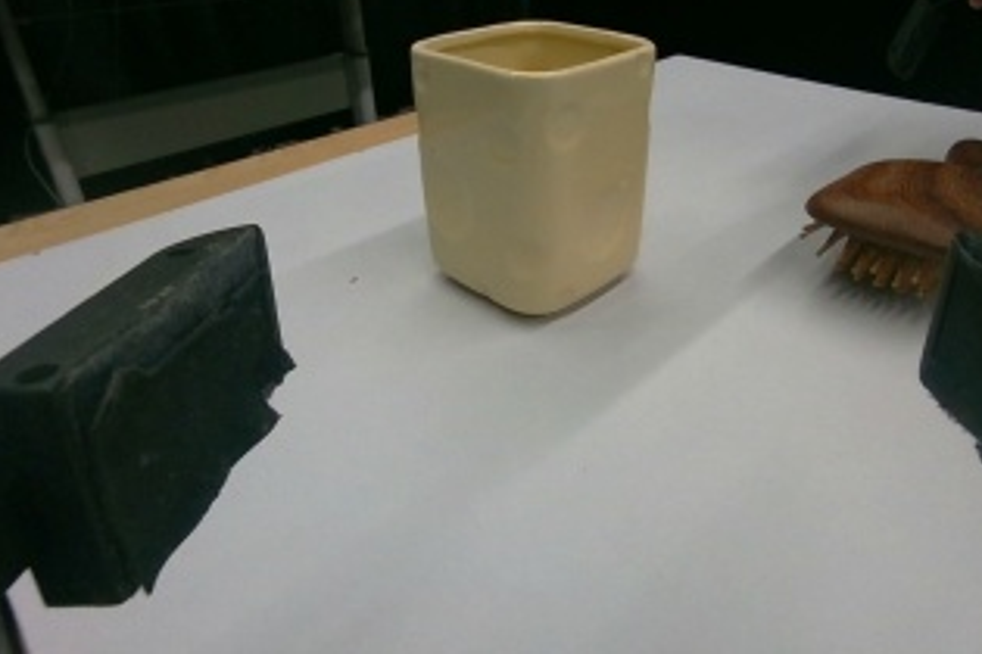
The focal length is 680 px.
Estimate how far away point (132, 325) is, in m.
0.067
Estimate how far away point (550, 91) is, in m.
0.242
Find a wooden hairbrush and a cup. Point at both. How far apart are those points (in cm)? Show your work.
Wooden hairbrush: at (896, 210), depth ≈ 30.0 cm
Cup: at (528, 85), depth ≈ 24.2 cm
Offset in the image plane ≈ 16.6 cm
Depth offset = 30.0 - 24.2 = 5.8 cm
Distance = √(offset in the image plane² + depth offset²) = √(16.6² + 5.8²) = 17.6 cm
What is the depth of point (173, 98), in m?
1.550
